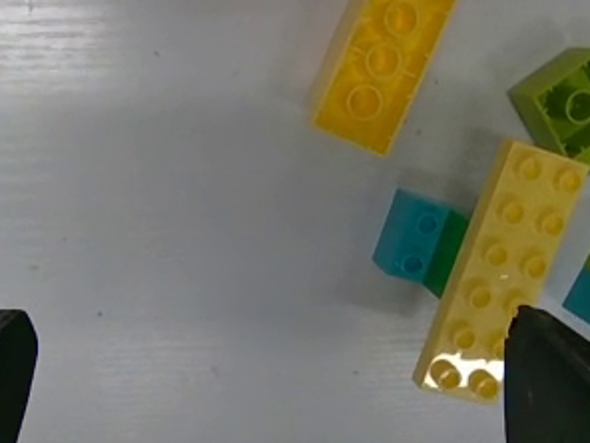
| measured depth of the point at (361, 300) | 326 millimeters |
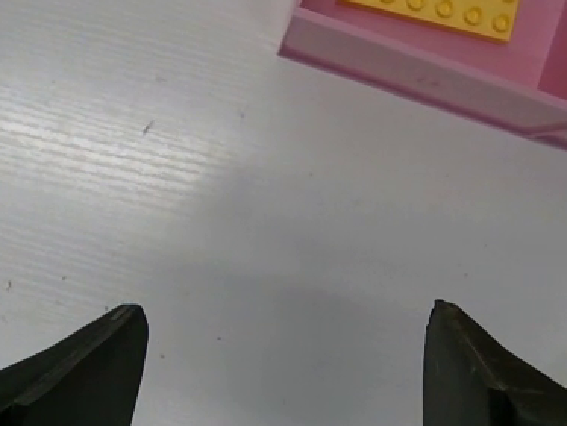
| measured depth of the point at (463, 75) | 263 millimeters |
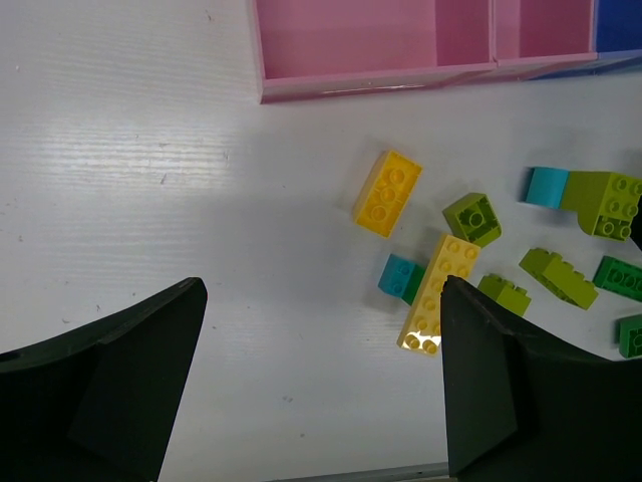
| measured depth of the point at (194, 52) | 281 millimeters |
